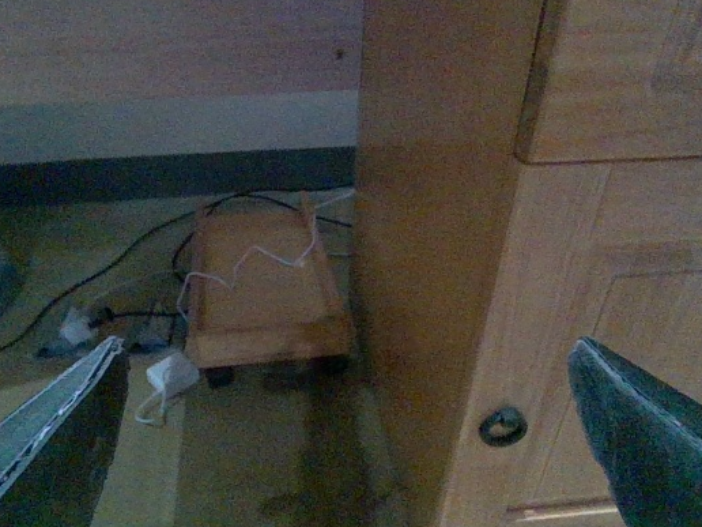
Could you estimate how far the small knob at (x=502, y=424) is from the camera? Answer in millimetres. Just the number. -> 469
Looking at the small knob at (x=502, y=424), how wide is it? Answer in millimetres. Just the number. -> 40
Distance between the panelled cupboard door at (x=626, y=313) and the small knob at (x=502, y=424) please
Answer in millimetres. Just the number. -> 139
